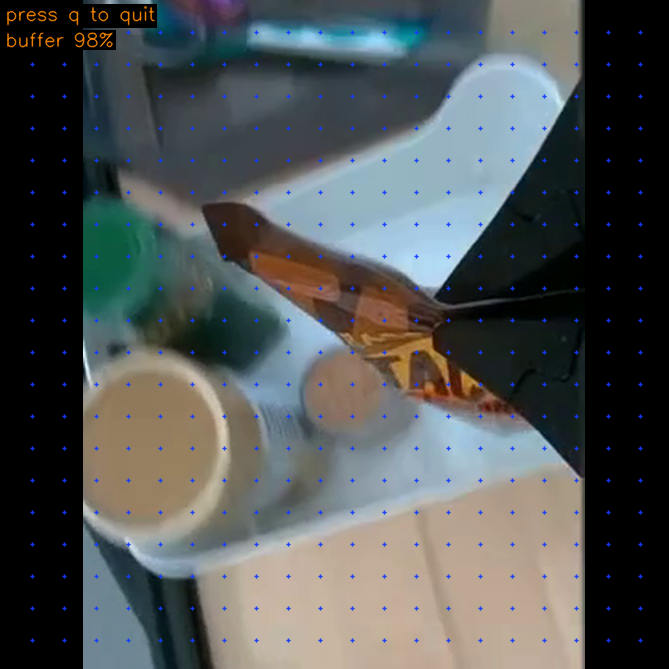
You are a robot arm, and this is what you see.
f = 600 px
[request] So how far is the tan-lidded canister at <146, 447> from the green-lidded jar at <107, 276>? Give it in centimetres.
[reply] Roughly 6.0 cm in a straight line.
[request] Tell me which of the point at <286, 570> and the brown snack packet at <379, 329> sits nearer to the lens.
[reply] It's the brown snack packet at <379, 329>.
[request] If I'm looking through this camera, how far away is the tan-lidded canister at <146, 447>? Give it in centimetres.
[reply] Close to 17.7 cm.
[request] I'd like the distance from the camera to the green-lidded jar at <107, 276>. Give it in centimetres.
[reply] The green-lidded jar at <107, 276> sits about 19.9 cm away.
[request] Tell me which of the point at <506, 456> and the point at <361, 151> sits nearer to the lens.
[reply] Closer: the point at <506, 456>
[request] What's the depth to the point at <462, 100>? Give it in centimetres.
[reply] The point at <462, 100> sits about 22.5 cm away.
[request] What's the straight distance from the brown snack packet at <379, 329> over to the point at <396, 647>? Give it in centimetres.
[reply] 20.0 cm or so.
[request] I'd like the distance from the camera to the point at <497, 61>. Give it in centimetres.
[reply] Close to 20.9 cm.
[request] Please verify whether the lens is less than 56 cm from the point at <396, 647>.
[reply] Yes.
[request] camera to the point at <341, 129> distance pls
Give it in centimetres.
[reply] It's roughly 31.2 cm from the lens.
